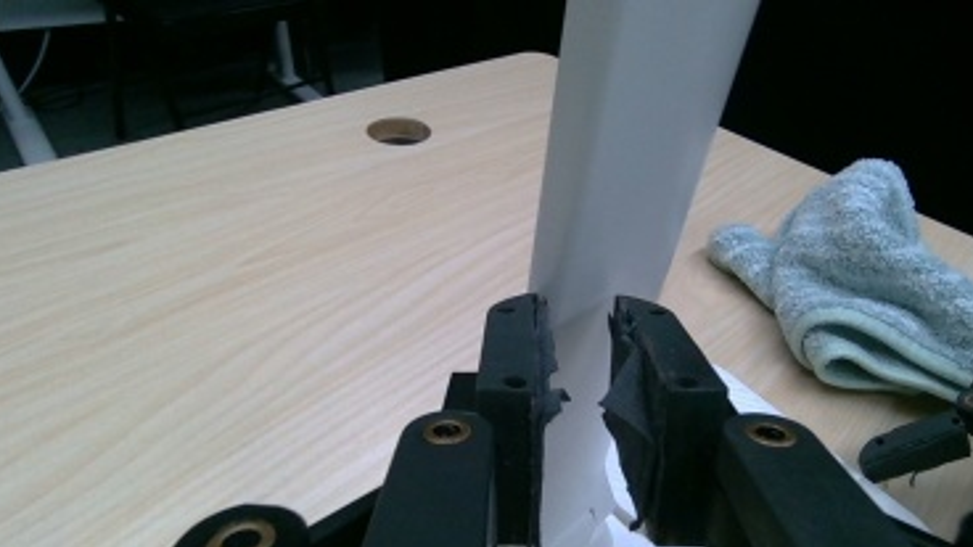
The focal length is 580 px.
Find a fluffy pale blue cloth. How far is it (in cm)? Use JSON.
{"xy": [889, 323], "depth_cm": 27.1}
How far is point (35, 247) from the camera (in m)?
0.302
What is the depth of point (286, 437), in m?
0.234
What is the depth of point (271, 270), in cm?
30.8
